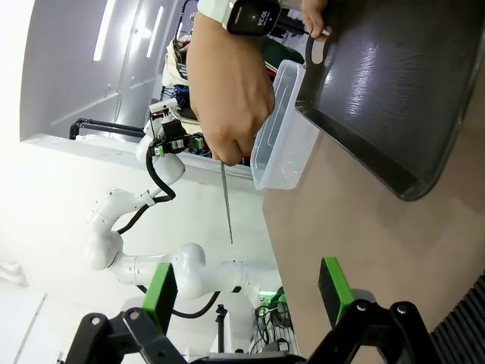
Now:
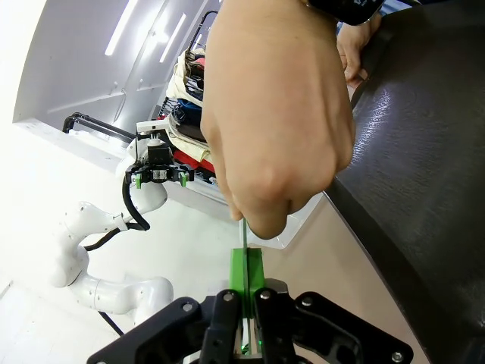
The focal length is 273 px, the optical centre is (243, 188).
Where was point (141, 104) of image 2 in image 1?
[137, 100]
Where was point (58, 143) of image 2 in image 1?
[69, 150]
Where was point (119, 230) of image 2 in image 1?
[147, 205]
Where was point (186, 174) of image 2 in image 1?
[200, 138]
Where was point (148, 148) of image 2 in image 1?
[163, 125]
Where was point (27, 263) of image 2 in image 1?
[58, 272]
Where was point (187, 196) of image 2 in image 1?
[200, 175]
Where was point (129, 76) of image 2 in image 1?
[120, 76]
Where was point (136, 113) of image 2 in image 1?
[134, 109]
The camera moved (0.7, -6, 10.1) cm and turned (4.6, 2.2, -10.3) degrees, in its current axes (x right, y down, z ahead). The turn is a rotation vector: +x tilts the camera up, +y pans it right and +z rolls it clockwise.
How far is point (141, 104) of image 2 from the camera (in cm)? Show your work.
Same point in image 1: (137, 100)
Lens distortion: too large to triangulate
Estimated depth ≈ 488.8 cm
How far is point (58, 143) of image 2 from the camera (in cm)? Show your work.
Same point in image 1: (69, 150)
Lens distortion: too large to triangulate
Estimated depth ≈ 164.9 cm
